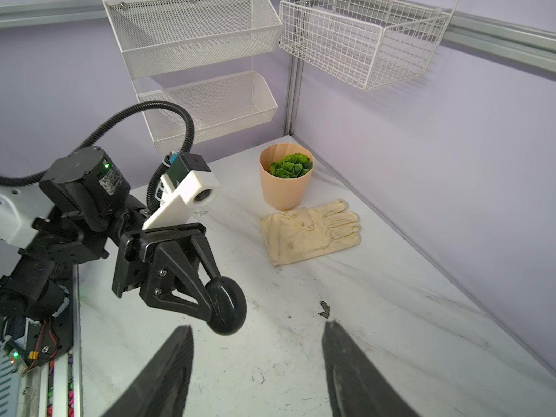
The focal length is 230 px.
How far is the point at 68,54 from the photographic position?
0.427 meters

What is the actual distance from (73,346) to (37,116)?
18.05 inches

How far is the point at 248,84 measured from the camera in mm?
663

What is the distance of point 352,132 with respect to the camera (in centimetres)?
66.8

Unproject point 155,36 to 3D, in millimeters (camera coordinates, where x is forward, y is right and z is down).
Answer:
(474, -269, -352)

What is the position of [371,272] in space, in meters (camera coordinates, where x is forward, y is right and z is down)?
(0.545, 0.201, 0.130)

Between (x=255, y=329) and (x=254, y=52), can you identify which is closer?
(x=255, y=329)

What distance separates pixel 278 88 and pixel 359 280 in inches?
23.62

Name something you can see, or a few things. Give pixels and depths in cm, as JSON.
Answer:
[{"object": "round black charging case", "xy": [227, 307], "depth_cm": 20.8}]

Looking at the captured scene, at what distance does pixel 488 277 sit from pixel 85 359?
2.533 feet

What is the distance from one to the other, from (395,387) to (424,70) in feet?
1.676

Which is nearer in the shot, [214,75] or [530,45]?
[530,45]

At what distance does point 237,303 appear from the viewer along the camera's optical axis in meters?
0.207

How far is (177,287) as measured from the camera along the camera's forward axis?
24.8 cm

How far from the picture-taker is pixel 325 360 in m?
0.097

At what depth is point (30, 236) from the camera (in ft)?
0.776

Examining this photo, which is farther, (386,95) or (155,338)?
(386,95)

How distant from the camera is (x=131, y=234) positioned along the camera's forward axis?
21.8 cm
